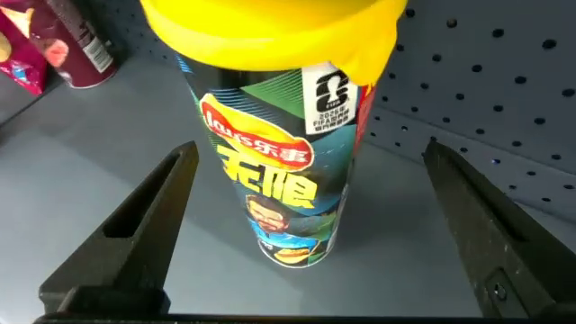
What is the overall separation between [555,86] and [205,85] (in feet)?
0.702

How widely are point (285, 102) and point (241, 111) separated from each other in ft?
0.046

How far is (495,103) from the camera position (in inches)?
8.18

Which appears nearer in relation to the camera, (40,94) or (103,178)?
(103,178)

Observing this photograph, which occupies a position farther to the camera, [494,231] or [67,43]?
[67,43]

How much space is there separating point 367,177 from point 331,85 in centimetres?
21.5

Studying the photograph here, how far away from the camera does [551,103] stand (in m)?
0.189

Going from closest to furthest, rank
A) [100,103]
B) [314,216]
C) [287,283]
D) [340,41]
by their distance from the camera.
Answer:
1. [340,41]
2. [314,216]
3. [287,283]
4. [100,103]

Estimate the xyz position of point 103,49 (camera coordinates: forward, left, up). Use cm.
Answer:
(35.2, 21.4, 13.7)

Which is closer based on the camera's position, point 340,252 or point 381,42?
point 381,42

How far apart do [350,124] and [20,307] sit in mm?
285

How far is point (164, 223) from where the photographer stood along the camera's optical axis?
0.094m

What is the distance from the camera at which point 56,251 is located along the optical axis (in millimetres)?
253

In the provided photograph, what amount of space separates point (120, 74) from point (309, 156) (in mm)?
371

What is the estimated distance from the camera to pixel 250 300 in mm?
226

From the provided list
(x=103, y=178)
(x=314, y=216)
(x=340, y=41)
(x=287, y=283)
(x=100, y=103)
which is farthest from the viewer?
(x=100, y=103)

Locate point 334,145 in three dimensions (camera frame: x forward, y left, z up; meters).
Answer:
(0.101, -0.017, 0.007)

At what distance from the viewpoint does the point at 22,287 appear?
0.781ft

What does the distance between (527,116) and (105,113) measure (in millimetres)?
397

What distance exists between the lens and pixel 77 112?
0.345m

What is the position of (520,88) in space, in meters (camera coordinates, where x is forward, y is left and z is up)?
(0.192, -0.153, 0.050)

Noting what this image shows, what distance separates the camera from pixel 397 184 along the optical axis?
0.273 meters

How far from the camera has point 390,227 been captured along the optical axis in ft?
0.826
